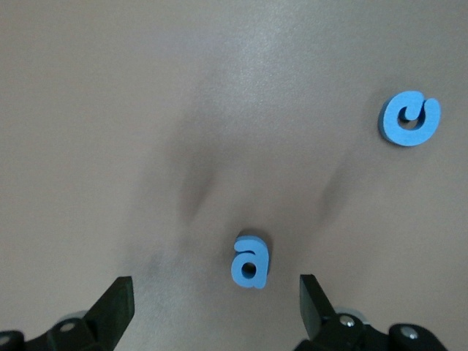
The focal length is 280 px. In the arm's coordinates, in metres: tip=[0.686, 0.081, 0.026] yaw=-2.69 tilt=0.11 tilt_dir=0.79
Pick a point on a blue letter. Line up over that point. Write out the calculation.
Blue letter: at (249, 268)
Spot straight below the gripper: (223, 257)
Error right in the picture ≈ 0.018 m
Error up in the picture ≈ -0.008 m
Picture right, in the arm's axes = (cos(yaw), sin(yaw)) = (cos(-2.69), sin(-2.69)) = (-0.900, -0.436)
Picture up, in the arm's axes = (-sin(yaw), cos(yaw)) = (0.436, -0.900)
Move = error right * picture right + error up * picture up = 0.018 * (-0.900, -0.436) + (-0.008) * (0.436, -0.900) = (-0.020, -0.001) m
Goal = tip + move = (0.686, 0.081) + (-0.020, -0.001) = (0.666, 0.080) m
Distance to move = sqrt((-0.020)^2 + (-0.001)^2) = 0.02002 m
Lined up already (within 0.02 m)? 0.02002 >= 0.02, so no
